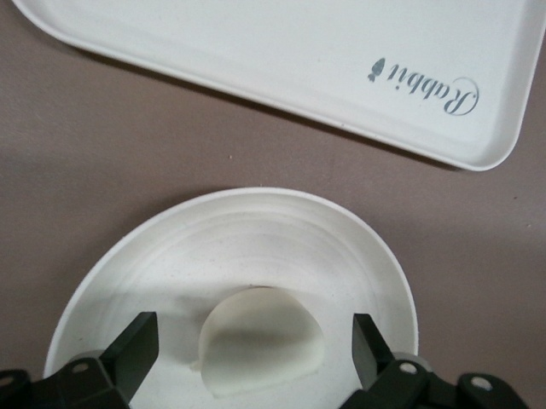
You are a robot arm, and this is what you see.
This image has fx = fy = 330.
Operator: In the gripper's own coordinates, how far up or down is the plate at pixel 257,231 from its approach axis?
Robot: It's 4.8 cm up in the gripper's frame.
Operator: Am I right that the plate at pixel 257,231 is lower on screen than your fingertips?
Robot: No.
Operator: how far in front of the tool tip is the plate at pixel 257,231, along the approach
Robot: About 2.2 cm, forward only.
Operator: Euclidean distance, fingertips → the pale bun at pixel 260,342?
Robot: 0.7 cm.
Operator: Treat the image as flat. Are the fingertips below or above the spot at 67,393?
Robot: The fingertips appear above the spot at 67,393 in the image.
